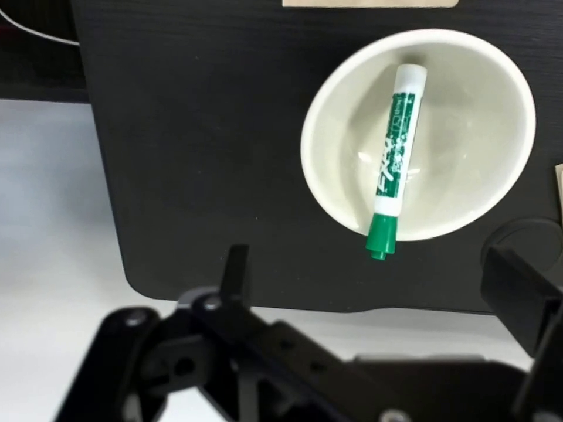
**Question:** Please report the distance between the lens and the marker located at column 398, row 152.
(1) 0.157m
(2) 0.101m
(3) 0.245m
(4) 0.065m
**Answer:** 3

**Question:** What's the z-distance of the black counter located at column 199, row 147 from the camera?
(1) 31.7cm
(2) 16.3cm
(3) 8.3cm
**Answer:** 1

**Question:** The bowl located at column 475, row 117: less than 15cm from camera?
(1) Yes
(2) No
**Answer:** 2

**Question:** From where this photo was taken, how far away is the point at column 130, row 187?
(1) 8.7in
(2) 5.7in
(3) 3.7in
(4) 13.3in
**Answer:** 4

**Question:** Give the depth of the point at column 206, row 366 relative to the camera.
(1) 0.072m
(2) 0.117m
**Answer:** 2

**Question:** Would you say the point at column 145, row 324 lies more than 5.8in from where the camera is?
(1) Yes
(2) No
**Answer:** 2

